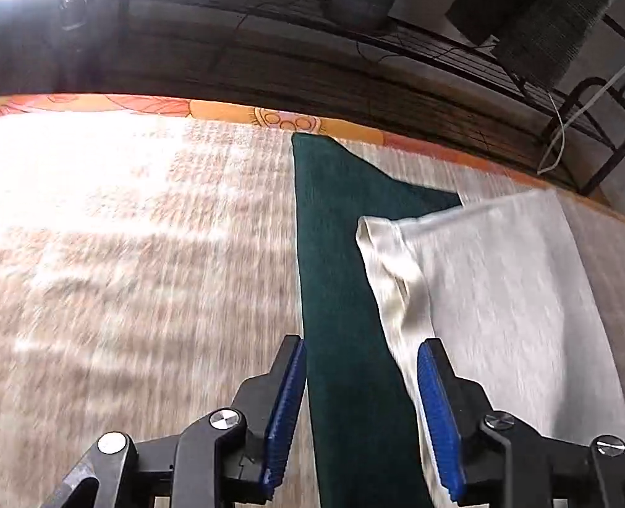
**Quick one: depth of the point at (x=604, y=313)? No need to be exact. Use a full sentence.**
The point at (x=604, y=313) has a depth from the camera of 10 inches.

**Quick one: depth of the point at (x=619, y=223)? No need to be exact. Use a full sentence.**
The point at (x=619, y=223) has a depth from the camera of 14 inches.

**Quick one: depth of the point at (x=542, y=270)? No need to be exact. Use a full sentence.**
The point at (x=542, y=270) has a depth from the camera of 10 inches.

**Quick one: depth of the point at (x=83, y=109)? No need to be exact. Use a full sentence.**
The point at (x=83, y=109) has a depth from the camera of 9 inches.

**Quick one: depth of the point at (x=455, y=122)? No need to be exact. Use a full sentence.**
The point at (x=455, y=122) has a depth from the camera of 40 inches.

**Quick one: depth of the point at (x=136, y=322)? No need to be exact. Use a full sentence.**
The point at (x=136, y=322) has a depth from the camera of 6 inches.

